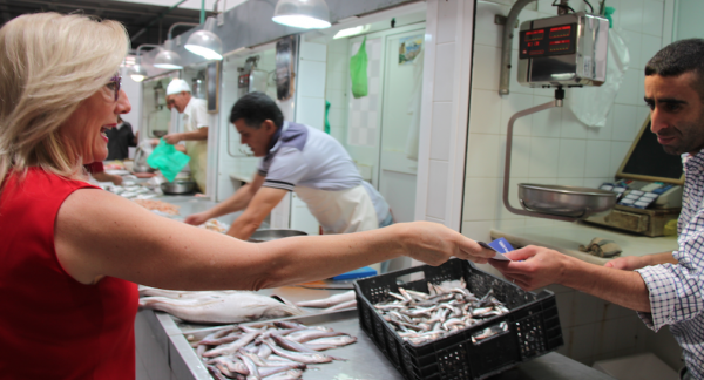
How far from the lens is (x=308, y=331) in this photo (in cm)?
191

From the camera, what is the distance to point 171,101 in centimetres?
628

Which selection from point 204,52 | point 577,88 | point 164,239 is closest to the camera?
point 164,239

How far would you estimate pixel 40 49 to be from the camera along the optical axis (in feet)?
3.48

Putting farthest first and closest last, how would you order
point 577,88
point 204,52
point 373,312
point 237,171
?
point 237,171, point 204,52, point 577,88, point 373,312

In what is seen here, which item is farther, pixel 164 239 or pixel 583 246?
pixel 583 246

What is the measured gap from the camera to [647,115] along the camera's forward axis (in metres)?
3.64

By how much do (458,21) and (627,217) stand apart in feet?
5.40

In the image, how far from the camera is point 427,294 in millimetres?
2060

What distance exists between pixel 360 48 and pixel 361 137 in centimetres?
106

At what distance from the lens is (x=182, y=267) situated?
1.08 m

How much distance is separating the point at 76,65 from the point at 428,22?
2341 millimetres

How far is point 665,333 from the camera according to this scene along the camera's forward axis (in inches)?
138

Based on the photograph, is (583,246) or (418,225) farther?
(583,246)

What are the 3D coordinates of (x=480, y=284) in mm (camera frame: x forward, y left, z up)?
(2045, -528, -389)

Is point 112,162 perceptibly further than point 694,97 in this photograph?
Yes

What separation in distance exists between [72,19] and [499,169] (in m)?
2.50

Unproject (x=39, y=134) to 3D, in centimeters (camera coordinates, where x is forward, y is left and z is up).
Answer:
(106, 67, 12)

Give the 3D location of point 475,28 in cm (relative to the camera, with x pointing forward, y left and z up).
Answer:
(283, -70, 92)

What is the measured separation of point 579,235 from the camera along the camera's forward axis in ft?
10.1

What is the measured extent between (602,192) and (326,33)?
2.74 m

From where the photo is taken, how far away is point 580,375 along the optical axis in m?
1.67

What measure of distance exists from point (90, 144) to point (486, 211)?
237cm
